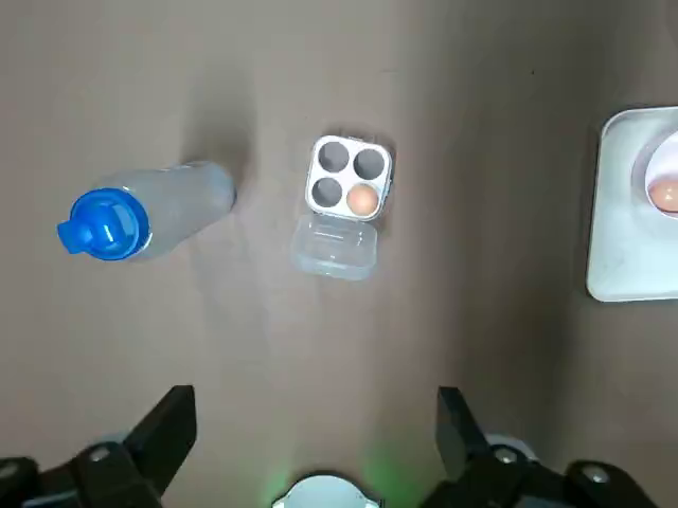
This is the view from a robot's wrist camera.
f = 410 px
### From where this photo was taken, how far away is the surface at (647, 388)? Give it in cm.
64.9cm

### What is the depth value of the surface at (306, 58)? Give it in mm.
533mm

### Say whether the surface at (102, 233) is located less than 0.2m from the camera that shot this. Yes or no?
no

